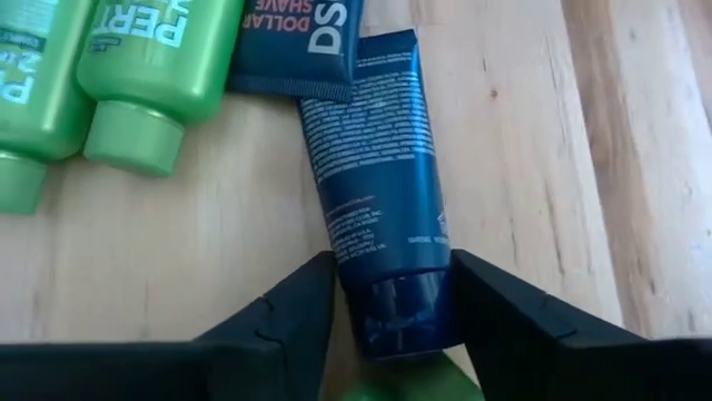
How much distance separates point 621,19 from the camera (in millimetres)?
131

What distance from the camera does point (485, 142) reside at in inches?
4.75

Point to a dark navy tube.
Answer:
(378, 177)

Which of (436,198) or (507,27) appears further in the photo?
(507,27)

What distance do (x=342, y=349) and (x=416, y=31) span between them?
0.11 meters

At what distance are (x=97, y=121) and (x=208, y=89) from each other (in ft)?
0.10

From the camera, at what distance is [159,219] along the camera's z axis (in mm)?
112

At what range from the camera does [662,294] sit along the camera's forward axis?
0.11 m

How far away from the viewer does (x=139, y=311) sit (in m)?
0.11

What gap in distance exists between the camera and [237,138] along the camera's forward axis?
0.12m

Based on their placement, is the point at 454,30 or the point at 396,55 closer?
the point at 396,55

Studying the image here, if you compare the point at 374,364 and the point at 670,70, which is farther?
the point at 670,70

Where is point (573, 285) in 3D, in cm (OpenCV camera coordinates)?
(6.6, 2.7, 11.3)

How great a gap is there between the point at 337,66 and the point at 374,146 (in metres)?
0.03

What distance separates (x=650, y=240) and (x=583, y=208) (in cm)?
2.4

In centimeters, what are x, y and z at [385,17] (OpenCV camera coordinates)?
(0.8, -6.5, 12.8)

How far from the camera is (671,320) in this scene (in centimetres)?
11.2

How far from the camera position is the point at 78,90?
0.336ft
